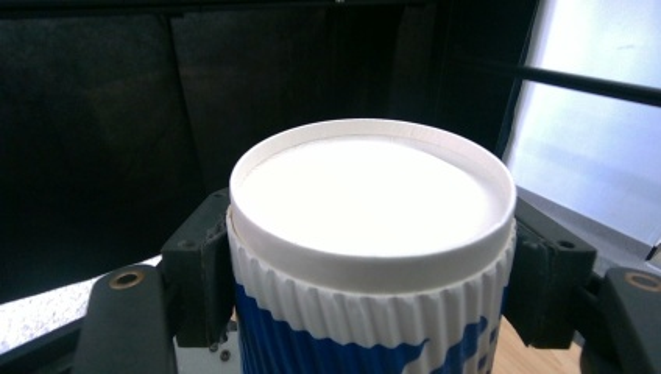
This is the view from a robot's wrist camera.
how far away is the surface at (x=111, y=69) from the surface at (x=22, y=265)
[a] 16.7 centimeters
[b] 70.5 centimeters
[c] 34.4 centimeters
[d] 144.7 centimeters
b
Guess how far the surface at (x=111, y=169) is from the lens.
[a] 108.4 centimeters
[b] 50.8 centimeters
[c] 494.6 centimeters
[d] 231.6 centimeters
a
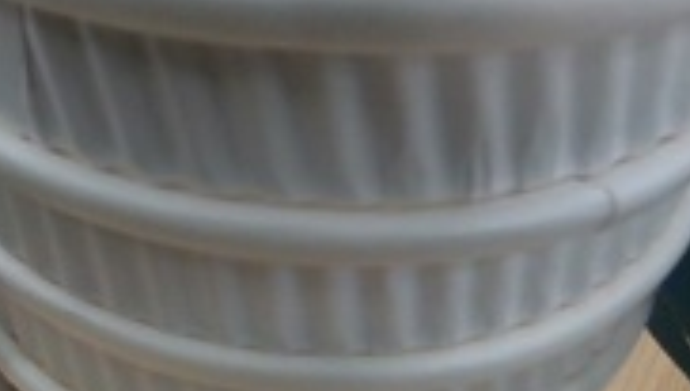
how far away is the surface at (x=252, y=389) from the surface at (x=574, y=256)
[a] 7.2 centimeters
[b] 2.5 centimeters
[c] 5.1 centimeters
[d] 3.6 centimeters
b
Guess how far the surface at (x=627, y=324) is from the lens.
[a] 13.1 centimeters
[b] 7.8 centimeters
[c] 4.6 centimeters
b
